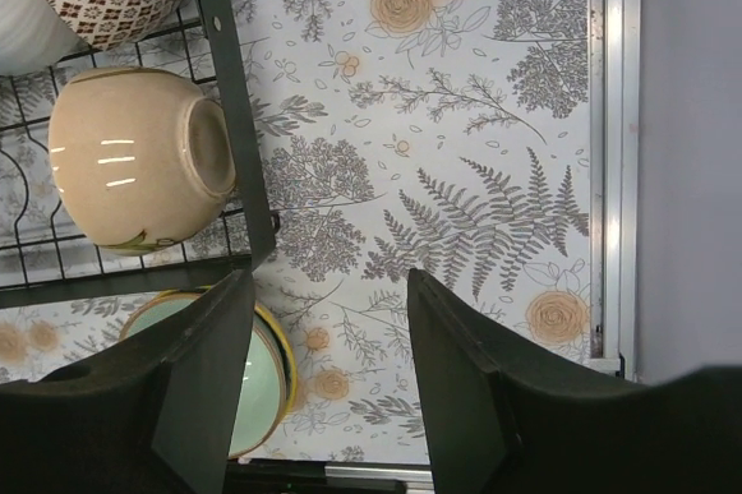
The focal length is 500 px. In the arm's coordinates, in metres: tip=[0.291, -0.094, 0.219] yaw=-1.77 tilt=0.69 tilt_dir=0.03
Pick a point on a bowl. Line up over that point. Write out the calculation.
Bowl: pixel (142, 162)
Spot straight below the gripper: (388, 185)
Gap right in the image ≈ -0.117 m
Gap up in the image ≈ 0.024 m
Image right, in the arm's axes = (cos(yaw), sin(yaw)) = (cos(-1.77), sin(-1.77)) = (-0.198, -0.980)
Image up, in the arm's axes = (-sin(yaw), cos(yaw)) = (0.980, -0.198)
Move = gap right × image right + gap up × image up = -0.117 × (-0.198, -0.980) + 0.024 × (0.980, -0.198) = (0.047, 0.110) m
New position = tip + move = (0.291, -0.094) + (0.047, 0.110) = (0.338, 0.016) m
Length of the move = √(0.047² + 0.110²) = 0.120 m
Lined up before the move (within 0.02 m)? 0.120 ≥ 0.02, so no
